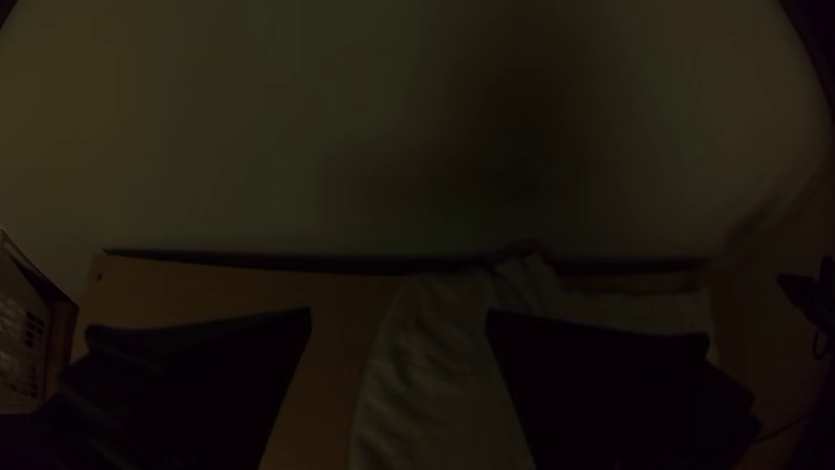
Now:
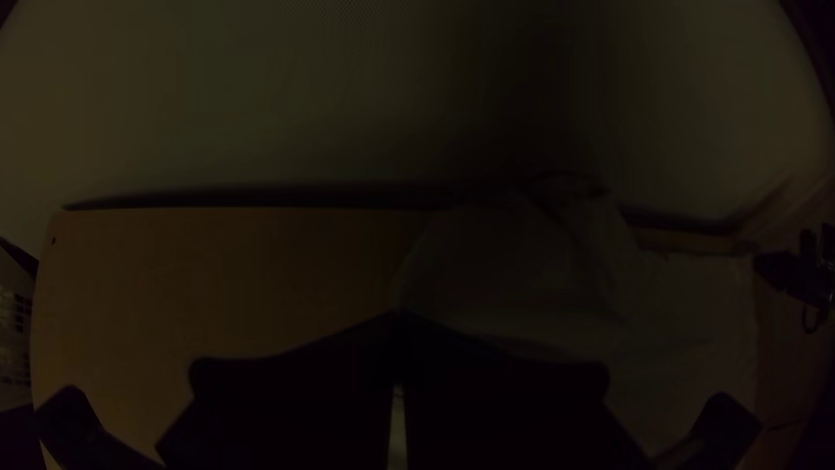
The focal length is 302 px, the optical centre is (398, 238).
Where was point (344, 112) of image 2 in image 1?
[322, 214]
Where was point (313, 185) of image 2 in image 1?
[303, 256]
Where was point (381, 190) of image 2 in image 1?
[349, 260]
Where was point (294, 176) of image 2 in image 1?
[290, 250]
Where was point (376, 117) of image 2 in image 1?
[342, 217]
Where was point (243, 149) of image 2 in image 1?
[258, 232]
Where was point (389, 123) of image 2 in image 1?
[350, 220]
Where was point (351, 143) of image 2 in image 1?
[327, 232]
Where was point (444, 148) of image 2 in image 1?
[388, 234]
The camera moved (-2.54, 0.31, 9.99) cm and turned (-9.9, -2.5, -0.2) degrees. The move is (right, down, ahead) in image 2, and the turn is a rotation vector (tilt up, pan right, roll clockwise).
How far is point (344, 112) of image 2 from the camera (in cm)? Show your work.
Same point in image 1: (322, 214)
Lens distortion: too large to triangulate
Depth ≈ 14.9 cm
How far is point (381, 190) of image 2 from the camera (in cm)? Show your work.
Same point in image 1: (349, 260)
Lens distortion: small
Corrected for the turn = (349, 260) rotated by (9.9, 2.5, 0.2) degrees = (362, 208)
Shift in x = 362 - 381 = -19 px
Pixels from centre = 362 - 398 = -36 px
Depth = (focal length · move right - pixels from centre · move ahead) / shift = (302 · (-2.54) - (-36) · 9.99) / (-19) = (-767.08 - (-359.64)) / (-19) = -407.44 / (-19) = 21.4 cm
